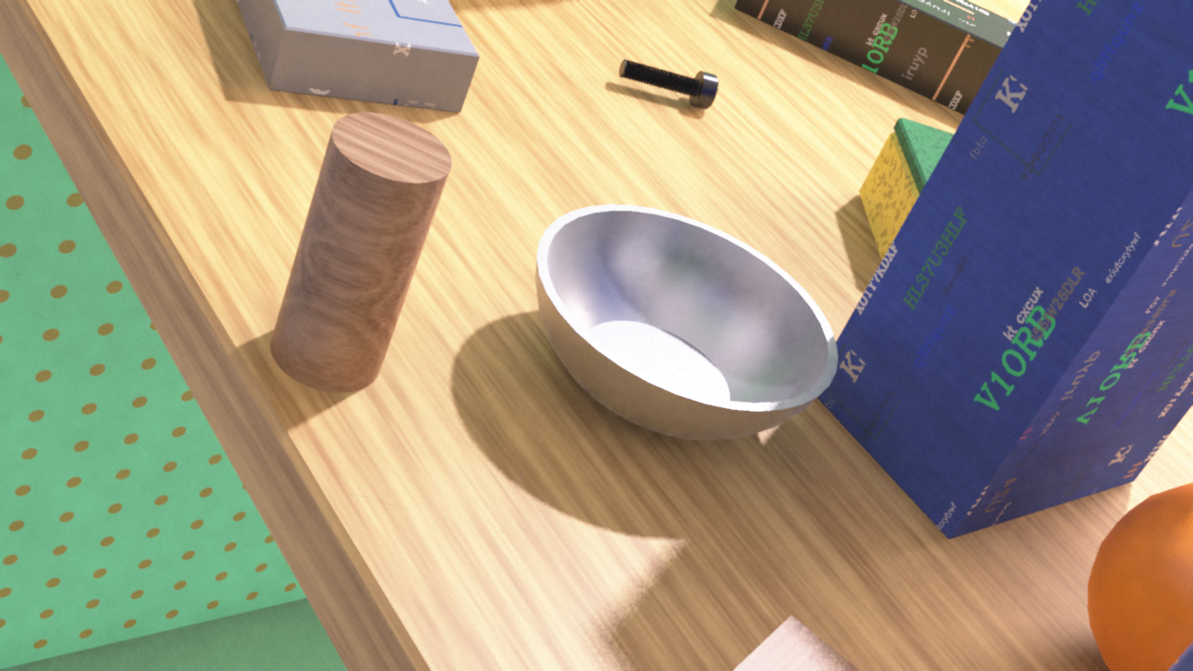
> Estimate how far the bolt at x=674, y=82 lies from the cylinder at x=359, y=251 in the physical scene. Report lengths in cm. Just the number.
26.9
> Between the bowl at x=679, y=323 and point x=265, y=115, what's the distance, in cm? Just the number.
15.7
> Point x=688, y=365 vs the bolt at x=674, y=82, which is nearer the lens?
point x=688, y=365
> Please estimate how far point x=279, y=316 lies from point x=1076, y=435. Report lengths in cm. Just the number.
23.8
